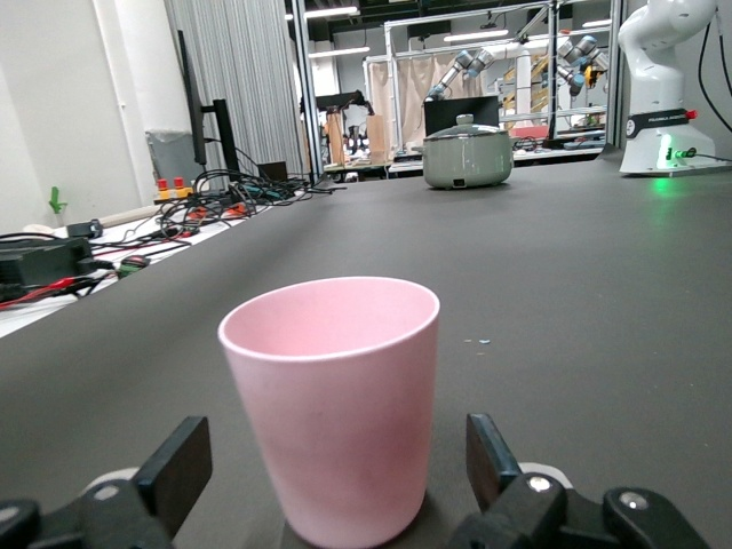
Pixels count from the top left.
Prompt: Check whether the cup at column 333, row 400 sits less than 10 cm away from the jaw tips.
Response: Yep

